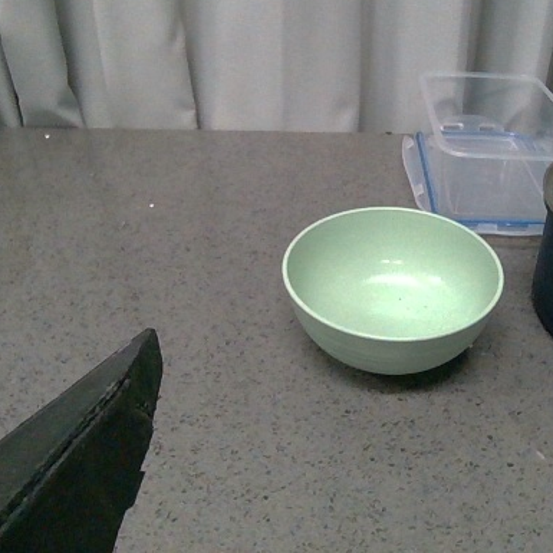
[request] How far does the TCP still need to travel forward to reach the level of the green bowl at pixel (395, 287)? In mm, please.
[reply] 259 mm.
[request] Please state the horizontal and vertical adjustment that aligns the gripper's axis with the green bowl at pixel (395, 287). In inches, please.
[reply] 1.3 in to the right; 7.3 in down.
